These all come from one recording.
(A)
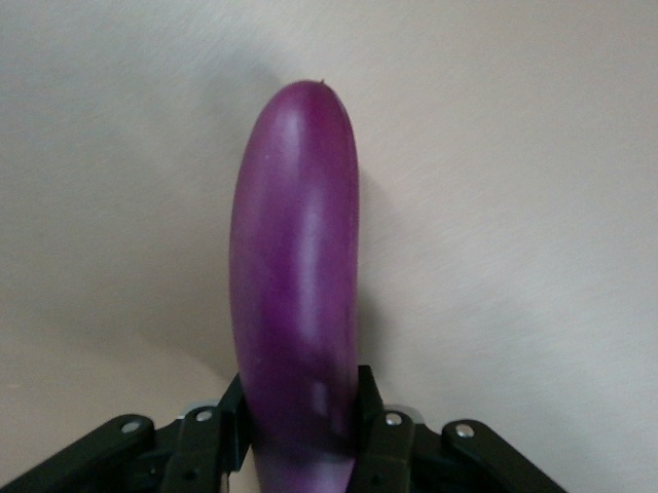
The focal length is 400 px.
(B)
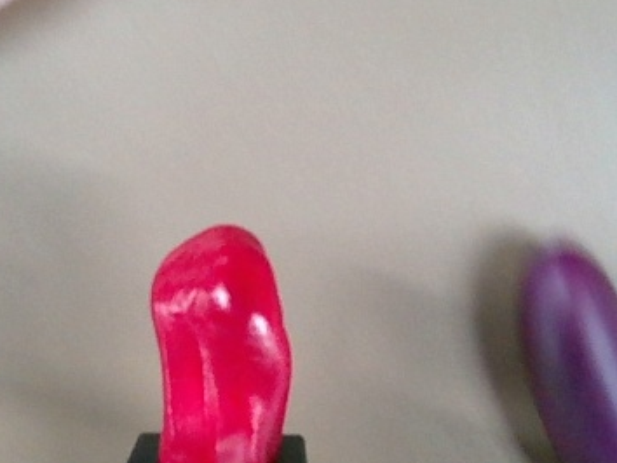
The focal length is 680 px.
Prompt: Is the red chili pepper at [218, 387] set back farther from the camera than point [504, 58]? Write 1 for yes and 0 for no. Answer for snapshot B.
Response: 0

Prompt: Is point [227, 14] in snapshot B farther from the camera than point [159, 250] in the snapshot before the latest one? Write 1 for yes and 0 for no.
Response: 1

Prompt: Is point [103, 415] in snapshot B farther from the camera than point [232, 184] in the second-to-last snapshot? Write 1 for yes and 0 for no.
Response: 1

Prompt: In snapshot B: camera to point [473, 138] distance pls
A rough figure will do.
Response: 26 centimetres.

